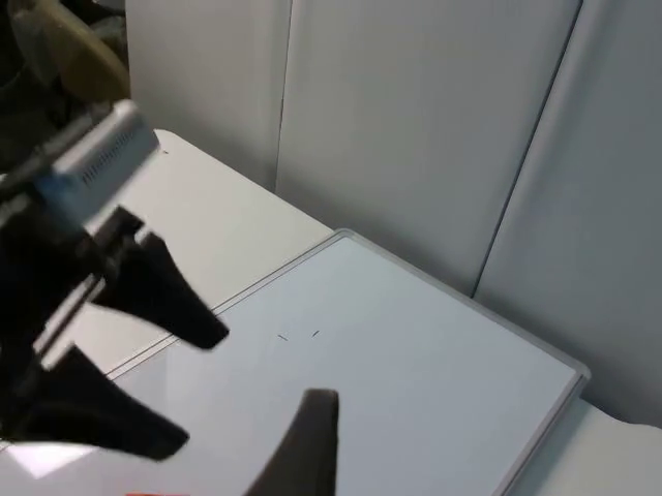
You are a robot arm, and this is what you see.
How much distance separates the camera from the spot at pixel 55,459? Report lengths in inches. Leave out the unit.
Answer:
23.0
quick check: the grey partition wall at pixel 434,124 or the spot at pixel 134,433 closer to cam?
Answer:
spot at pixel 134,433
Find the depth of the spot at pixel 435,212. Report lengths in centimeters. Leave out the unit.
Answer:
86.1
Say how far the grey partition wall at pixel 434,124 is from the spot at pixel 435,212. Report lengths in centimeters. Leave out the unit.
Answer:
12.1
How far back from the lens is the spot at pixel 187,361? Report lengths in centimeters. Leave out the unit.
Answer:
69.6
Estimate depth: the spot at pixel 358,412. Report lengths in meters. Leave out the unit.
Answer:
0.672
